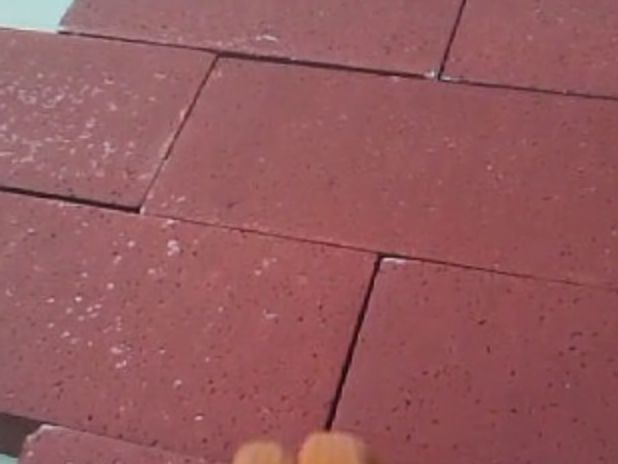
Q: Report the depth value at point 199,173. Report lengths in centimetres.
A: Maybe 50.6 centimetres.
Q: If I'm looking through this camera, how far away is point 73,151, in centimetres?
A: I'd estimate 52.7 centimetres.
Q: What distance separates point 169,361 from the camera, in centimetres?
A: I'd estimate 43.6 centimetres.
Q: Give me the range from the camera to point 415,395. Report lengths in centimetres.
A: 41.0 centimetres.
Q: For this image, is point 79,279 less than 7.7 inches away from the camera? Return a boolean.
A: false
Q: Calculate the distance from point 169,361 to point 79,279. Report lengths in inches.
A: That's roughly 2.7 inches.
